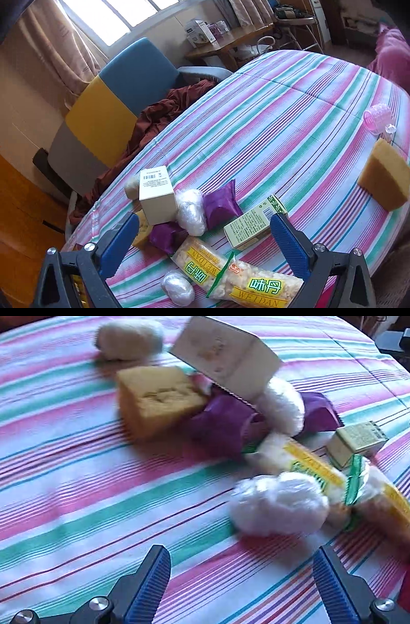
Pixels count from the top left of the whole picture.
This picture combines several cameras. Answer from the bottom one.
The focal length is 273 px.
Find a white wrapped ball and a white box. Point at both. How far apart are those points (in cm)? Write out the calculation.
White wrapped ball: at (277, 504), depth ≈ 17.4 cm
White box: at (226, 357), depth ≈ 21.0 cm
Gap in the image plane ≈ 12.1 cm
Depth gap = 21.0 - 17.4 = 3.6 cm
Straight-line distance = √(gap in the image plane² + depth gap²) = √(12.1² + 3.6²) = 12.6 cm
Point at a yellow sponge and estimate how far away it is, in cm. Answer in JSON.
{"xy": [155, 401], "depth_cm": 19.6}
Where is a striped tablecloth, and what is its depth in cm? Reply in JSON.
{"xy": [25, 486], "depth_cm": 15.2}
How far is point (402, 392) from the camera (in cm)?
46.6
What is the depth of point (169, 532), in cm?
17.1
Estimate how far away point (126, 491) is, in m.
0.179
